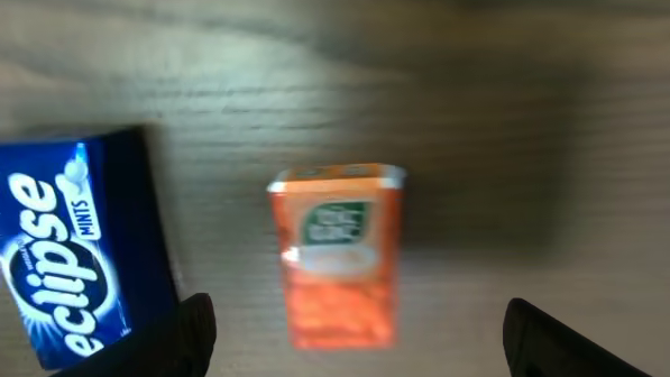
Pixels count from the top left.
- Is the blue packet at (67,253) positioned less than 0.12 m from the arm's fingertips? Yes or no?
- yes
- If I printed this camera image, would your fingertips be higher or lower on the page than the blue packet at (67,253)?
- lower
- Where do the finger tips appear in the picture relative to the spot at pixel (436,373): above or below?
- above
